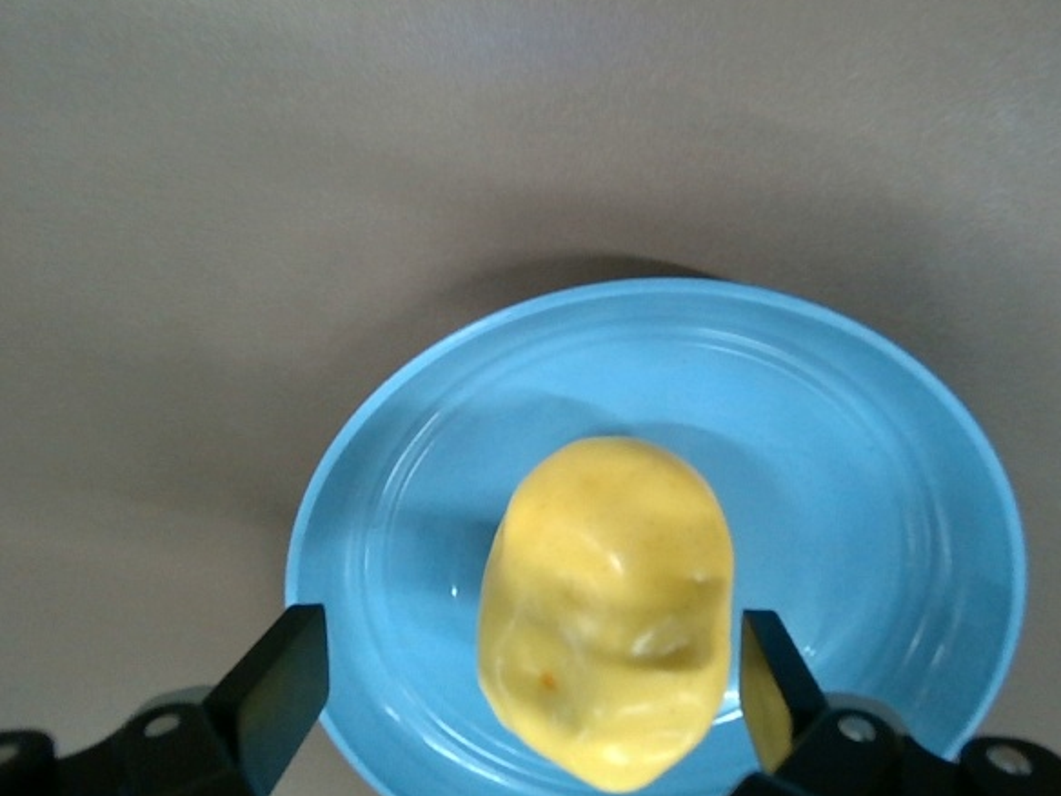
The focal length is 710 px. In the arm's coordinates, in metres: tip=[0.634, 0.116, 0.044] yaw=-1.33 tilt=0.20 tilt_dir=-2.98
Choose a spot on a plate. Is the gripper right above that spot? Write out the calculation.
Plate: pixel (858, 482)
Spot straight below the gripper: (539, 624)
Error right in the picture: about 0.084 m
Error up in the picture: about 0.020 m
Picture right, in the arm's axes = (cos(yaw), sin(yaw)) = (cos(-1.33), sin(-1.33)) = (0.238, -0.971)
Picture up, in the arm's axes = (-sin(yaw), cos(yaw)) = (0.971, 0.238)
Move = error right * picture right + error up * picture up = 0.084 * (0.238, -0.971) + 0.020 * (0.971, 0.238) = (0.039, -0.077) m
Target = tip + move = (0.634, 0.116) + (0.039, -0.077) = (0.673, 0.039) m
Length of the move = sqrt(0.039^2 + (-0.077)^2) = 0.086 m
Lined up (within 0.02 m)? 0.086 >= 0.02, so no
